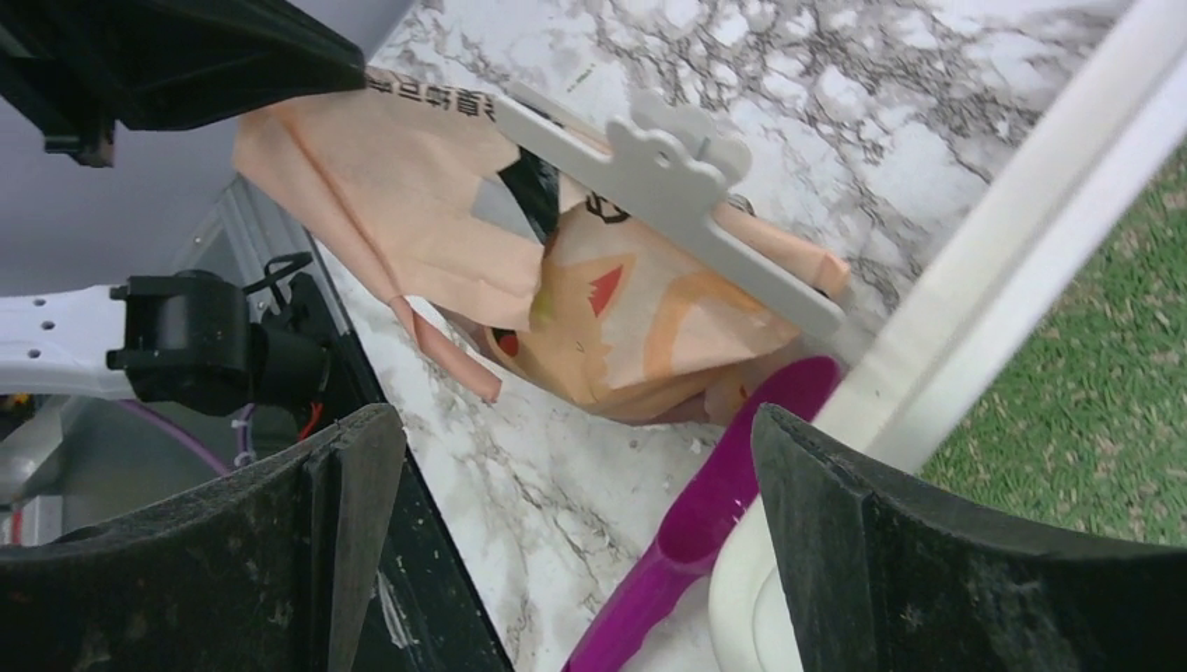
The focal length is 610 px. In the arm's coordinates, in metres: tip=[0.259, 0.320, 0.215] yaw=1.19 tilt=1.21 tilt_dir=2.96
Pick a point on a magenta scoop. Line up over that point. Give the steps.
Magenta scoop: at (714, 500)
Going straight down, the gripper lands at: (772, 469)
Offset right in the image ≈ -0.025 m
Offset up in the image ≈ -0.015 m
Image right, in the arm's axes = (cos(yaw), sin(yaw)) = (cos(1.19), sin(1.19)) = (0.372, 0.928)
Image up, in the arm's axes = (-sin(yaw), cos(yaw)) = (-0.928, 0.372)
Move = offset right × image right + offset up × image up = -0.025 × (0.372, 0.928) + (-0.015) × (-0.928, 0.372) = (0.005, -0.029) m
Goal = tip + move = (0.259, 0.320) + (0.005, -0.029) = (0.264, 0.291) m
Length of the move = √(0.005² + (-0.029)²) = 0.029 m
Lined up before moving (within 0.02 m)? 0.029 ≥ 0.02, so no
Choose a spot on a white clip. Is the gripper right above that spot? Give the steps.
White clip: at (673, 164)
Going straight down, the gripper lands at: (772, 469)
Offset right in the image ≈ 0.017 m, ignoring height (the point only appears left of the landing spot because of the viewpoint)
Offset up in the image ≈ 0.083 m
Image right, in the arm's axes = (cos(yaw), sin(yaw)) = (cos(1.19), sin(1.19)) = (0.372, 0.928)
Image up, in the arm's axes = (-sin(yaw), cos(yaw)) = (-0.928, 0.372)
Move = offset right × image right + offset up × image up = 0.017 × (0.372, 0.928) + 0.083 × (-0.928, 0.372) = (-0.071, 0.047) m
Goal = tip + move = (0.259, 0.320) + (-0.071, 0.047) = (0.188, 0.367) m
Length of the move = √((-0.071)² + 0.047²) = 0.085 m
Lined up (within 0.02 m)? 0.085 ≥ 0.02, so no
